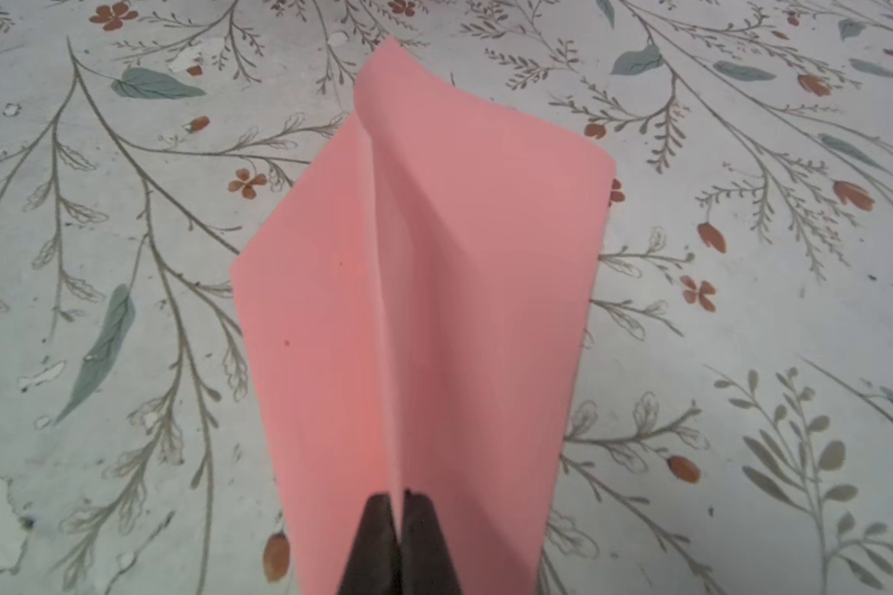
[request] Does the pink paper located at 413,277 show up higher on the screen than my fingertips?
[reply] yes
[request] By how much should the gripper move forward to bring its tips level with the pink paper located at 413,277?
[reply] 2.7 in
